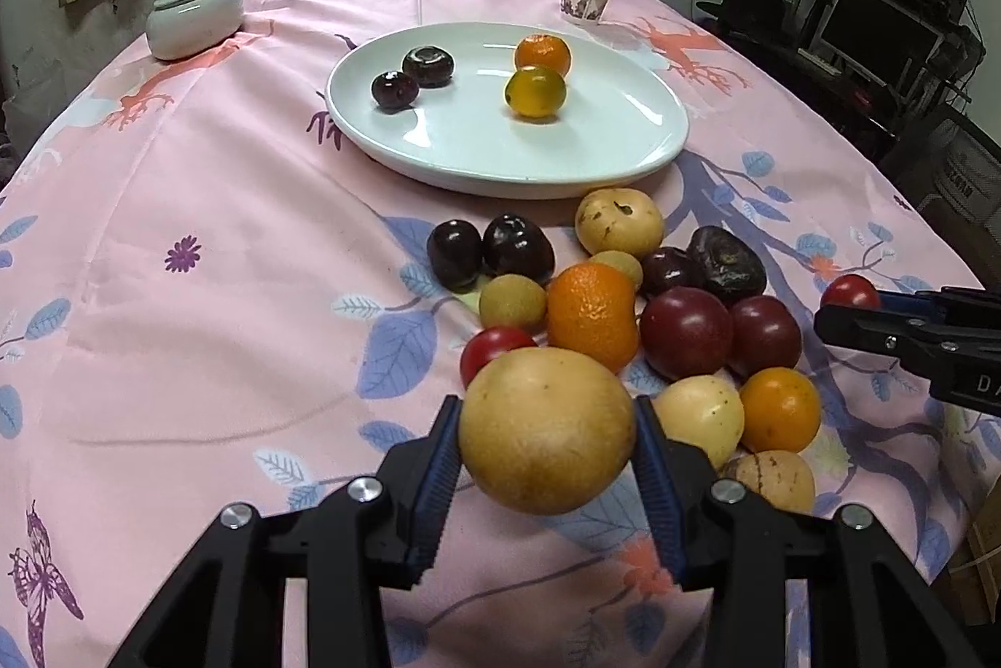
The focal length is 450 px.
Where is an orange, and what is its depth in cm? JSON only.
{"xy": [591, 297], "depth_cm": 16.2}
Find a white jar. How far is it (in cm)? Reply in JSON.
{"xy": [215, 4], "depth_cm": 33.6}
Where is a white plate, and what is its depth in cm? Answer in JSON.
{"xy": [619, 125], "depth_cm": 32.0}
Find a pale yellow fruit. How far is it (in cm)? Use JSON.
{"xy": [700, 412], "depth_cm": 14.4}
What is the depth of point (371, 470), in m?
0.142
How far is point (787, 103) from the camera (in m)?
0.423
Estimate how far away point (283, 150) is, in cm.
24.5
